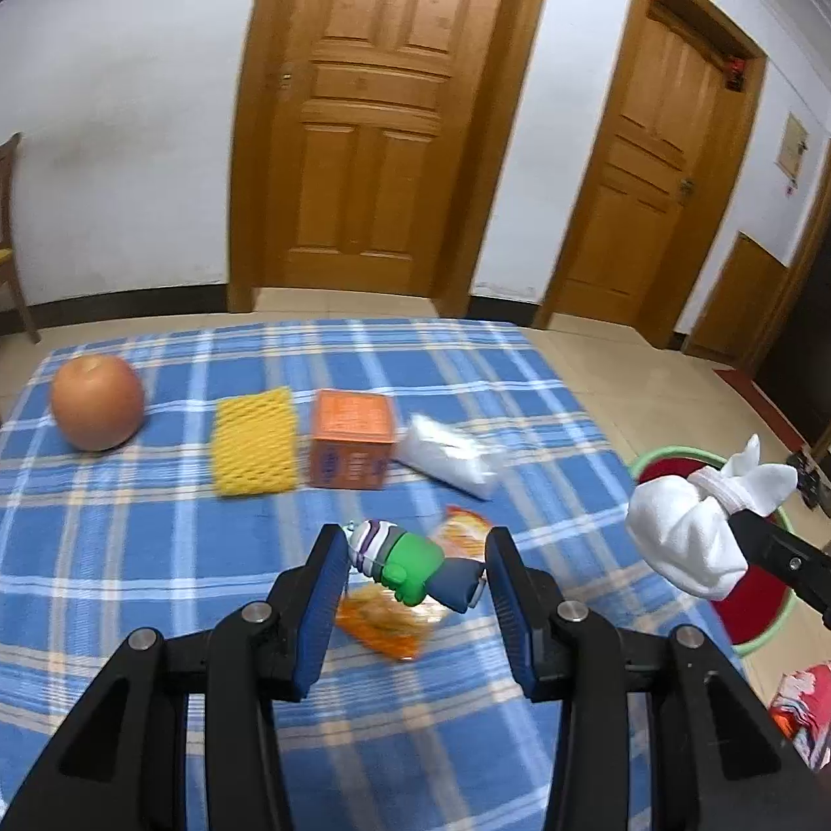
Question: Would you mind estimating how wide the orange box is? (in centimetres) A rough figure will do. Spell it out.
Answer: Five centimetres

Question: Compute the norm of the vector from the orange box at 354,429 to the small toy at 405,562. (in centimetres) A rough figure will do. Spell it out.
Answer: Twelve centimetres

